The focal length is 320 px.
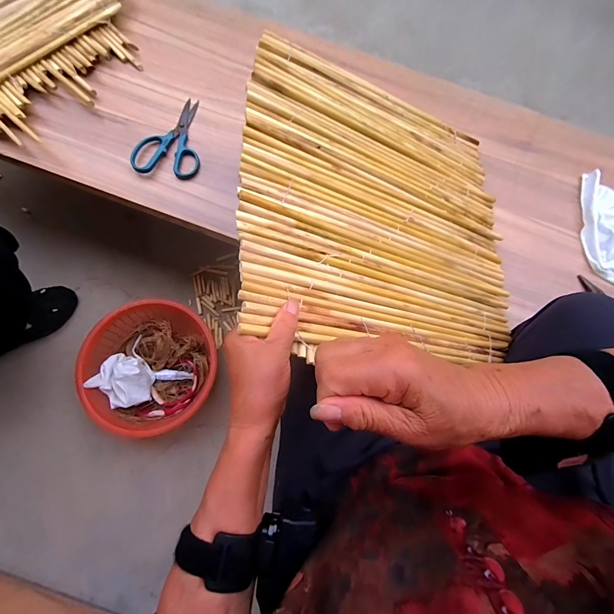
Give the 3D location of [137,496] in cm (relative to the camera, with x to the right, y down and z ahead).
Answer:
(-35.9, 40.2, 67.5)

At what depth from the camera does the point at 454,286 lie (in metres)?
0.460

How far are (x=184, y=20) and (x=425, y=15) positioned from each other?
821 mm

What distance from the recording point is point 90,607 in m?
0.594

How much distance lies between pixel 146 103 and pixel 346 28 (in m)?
0.755

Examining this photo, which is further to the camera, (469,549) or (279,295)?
(279,295)

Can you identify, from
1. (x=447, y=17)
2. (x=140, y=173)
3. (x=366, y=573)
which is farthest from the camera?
(x=447, y=17)

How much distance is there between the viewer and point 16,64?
53.7 centimetres

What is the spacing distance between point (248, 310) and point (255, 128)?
0.715ft

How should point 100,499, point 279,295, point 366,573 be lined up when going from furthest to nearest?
1. point 100,499
2. point 279,295
3. point 366,573

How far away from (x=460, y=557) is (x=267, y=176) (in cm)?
36.5

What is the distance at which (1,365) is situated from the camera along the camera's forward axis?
684 millimetres

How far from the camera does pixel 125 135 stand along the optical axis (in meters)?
0.562

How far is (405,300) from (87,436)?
0.727m

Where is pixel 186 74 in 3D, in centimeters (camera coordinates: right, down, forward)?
(-23.2, -44.6, 61.0)

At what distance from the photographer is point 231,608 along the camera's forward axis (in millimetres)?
228

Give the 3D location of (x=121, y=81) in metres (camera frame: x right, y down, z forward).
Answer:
(-0.341, -0.415, 0.585)

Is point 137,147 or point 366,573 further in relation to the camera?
point 137,147

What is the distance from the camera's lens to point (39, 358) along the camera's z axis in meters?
0.696

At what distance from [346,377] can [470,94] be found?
27.90 inches

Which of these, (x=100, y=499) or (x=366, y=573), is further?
(x=100, y=499)

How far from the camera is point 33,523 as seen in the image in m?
0.630

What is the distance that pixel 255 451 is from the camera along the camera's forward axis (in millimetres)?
252
